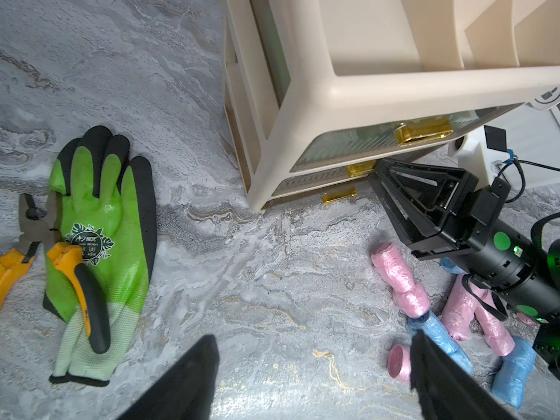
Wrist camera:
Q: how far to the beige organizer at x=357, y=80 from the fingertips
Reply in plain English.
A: Distance from the fingertips to the beige organizer at x=357, y=80: 10.4 cm.
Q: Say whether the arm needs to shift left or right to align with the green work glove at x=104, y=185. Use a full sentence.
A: With respect to the fingers, the green work glove at x=104, y=185 is located on the left.
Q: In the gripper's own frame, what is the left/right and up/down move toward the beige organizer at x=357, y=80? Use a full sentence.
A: In the gripper's own frame, pointing the fingers straight at the beige organizer at x=357, y=80 calls for a shift of 1.7 cm right and 8.6 cm up.
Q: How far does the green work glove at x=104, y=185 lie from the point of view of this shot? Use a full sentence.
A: The green work glove at x=104, y=185 sits 26.3 cm from the camera.
